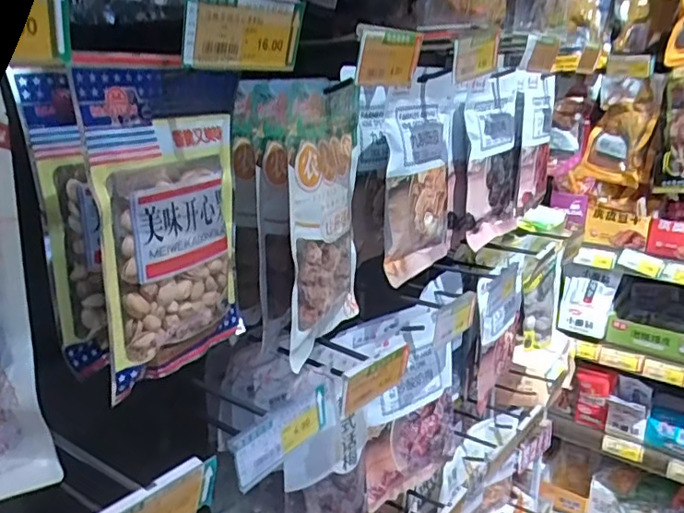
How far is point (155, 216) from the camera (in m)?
0.41
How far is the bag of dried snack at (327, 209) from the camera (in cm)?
52.2
